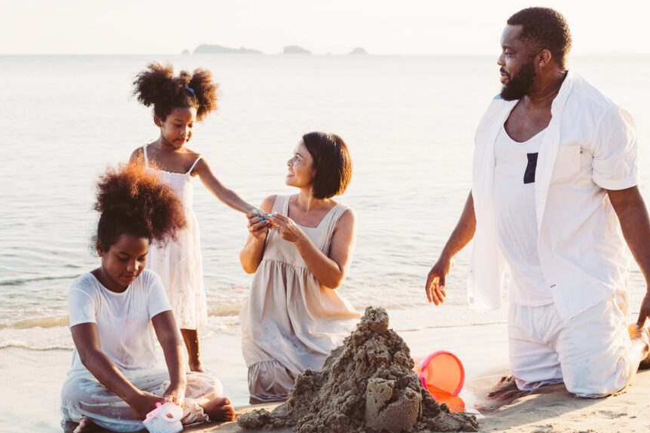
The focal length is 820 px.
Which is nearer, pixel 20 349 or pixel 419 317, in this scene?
pixel 20 349

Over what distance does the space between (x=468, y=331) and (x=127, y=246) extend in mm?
3598

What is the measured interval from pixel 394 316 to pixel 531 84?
11.5 feet

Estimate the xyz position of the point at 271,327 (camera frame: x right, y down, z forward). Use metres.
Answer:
(-0.32, 0.68, 4.99)

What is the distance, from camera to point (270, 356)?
487 centimetres

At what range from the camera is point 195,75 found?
18.9 ft

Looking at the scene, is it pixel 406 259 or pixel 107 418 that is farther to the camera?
pixel 406 259

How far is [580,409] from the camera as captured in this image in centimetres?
385

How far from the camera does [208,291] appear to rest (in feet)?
27.8

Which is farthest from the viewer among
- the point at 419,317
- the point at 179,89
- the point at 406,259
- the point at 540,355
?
the point at 406,259

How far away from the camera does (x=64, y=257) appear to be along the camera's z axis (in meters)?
9.78

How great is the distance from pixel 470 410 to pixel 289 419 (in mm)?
990

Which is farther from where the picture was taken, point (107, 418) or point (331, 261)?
point (331, 261)

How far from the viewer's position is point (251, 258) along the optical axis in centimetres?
506

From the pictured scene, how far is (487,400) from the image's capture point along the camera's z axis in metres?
4.45

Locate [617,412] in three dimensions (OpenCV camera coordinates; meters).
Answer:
(1.32, 0.88, 3.72)

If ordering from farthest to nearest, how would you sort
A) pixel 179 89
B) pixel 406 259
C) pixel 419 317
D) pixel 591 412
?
pixel 406 259
pixel 419 317
pixel 179 89
pixel 591 412

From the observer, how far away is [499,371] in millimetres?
5231

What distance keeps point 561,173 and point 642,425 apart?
54.0 inches

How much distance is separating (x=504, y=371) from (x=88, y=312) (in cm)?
263

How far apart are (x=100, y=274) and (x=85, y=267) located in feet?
18.0

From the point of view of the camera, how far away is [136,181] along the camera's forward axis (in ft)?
13.9

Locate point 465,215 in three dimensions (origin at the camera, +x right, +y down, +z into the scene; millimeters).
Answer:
(841, -4, 4953)
